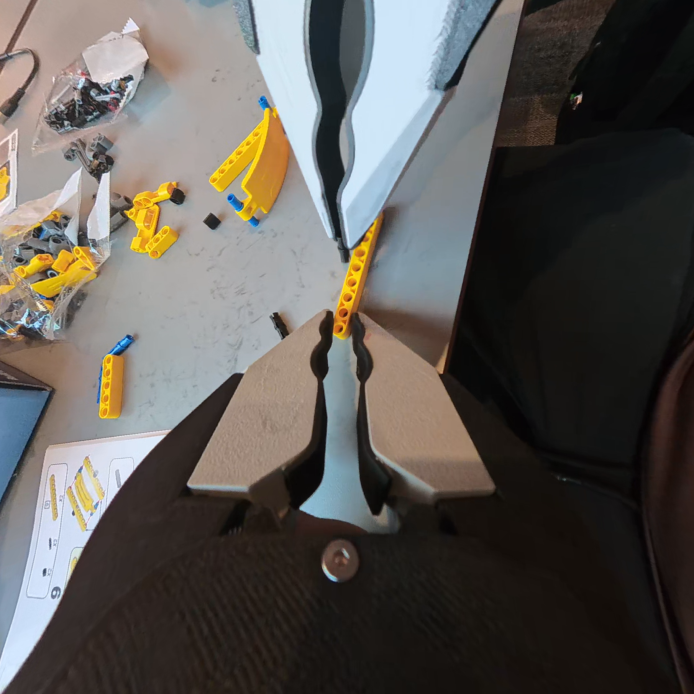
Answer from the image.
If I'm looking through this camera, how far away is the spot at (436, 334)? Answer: 14.2 cm from the camera.
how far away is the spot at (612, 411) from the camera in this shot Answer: Somewhere near 19.6 cm.
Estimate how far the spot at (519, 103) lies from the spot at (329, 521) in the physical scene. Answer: About 116.2 cm, straight-line.
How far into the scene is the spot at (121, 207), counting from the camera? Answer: Somewhere near 22.9 cm.
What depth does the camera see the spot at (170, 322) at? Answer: About 19.4 cm.
